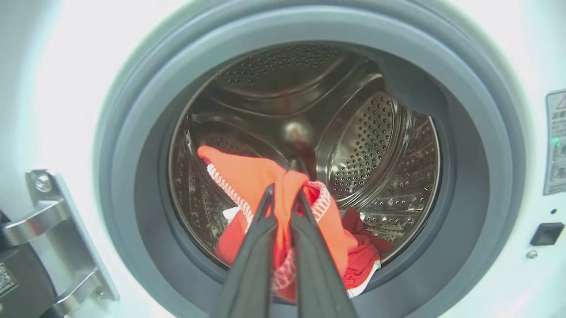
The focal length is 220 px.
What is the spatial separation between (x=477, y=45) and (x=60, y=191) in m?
0.30

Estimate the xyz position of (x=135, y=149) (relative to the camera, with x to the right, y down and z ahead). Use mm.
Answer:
(-106, -16, 151)

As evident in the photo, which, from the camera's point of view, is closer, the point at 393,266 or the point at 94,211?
the point at 94,211

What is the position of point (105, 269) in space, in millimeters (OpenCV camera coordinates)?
(-174, 95, 203)

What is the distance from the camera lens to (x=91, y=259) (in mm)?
192

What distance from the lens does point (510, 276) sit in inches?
7.50

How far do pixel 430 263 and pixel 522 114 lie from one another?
6.15 inches

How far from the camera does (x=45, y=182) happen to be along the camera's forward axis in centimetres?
15.6

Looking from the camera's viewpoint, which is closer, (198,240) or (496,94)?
(496,94)

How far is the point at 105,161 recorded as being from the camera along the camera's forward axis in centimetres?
15.3

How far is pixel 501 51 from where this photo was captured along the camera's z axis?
0.12m

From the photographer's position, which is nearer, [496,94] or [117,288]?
[496,94]

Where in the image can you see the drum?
[375,132]

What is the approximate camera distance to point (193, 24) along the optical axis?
0.12 metres

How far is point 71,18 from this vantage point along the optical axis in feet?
0.38

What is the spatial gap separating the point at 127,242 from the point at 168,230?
0.04 metres

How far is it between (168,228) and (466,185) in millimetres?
285

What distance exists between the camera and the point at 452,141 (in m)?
0.18

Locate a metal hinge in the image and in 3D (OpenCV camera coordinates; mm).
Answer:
(44, 217), at (-183, 34, 155)
